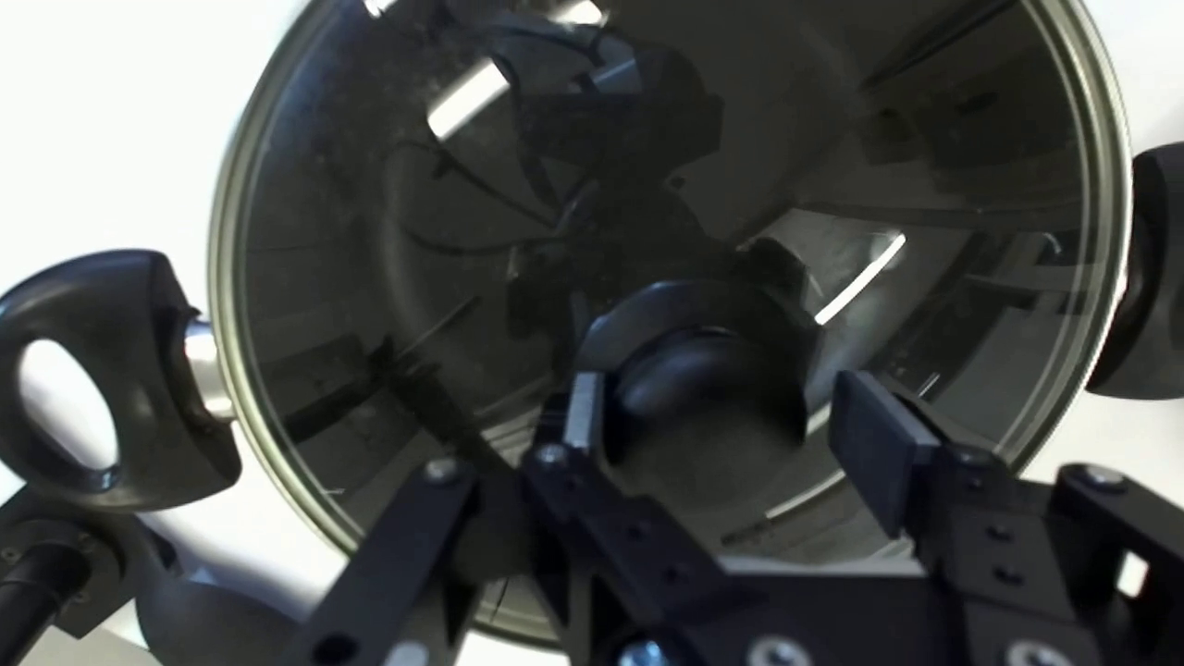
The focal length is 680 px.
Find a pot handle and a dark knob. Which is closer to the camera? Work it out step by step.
Pot handle: at (110, 388), depth ≈ 20.1 cm
Dark knob: at (709, 384), depth ≈ 14.9 cm
Compare the depths: 14.9 < 20.1
Closer: dark knob
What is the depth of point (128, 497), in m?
0.22
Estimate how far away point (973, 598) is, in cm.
8.0
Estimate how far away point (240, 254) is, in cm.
17.9
